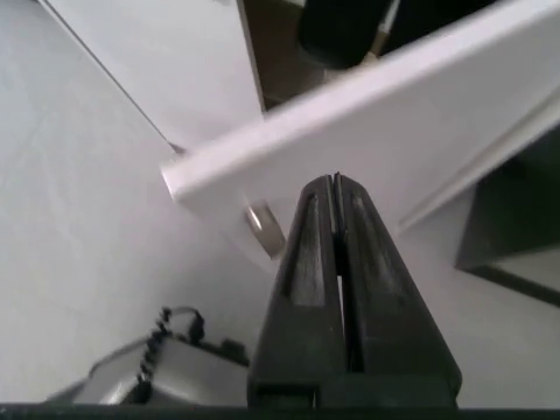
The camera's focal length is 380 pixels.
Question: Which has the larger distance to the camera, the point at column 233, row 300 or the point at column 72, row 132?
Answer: The point at column 72, row 132.

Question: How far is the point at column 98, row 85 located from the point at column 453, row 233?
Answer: 1015mm.

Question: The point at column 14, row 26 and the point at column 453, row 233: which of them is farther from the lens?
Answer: The point at column 14, row 26.

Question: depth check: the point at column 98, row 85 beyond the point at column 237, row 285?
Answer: Yes.

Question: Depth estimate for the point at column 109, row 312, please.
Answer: 930mm.

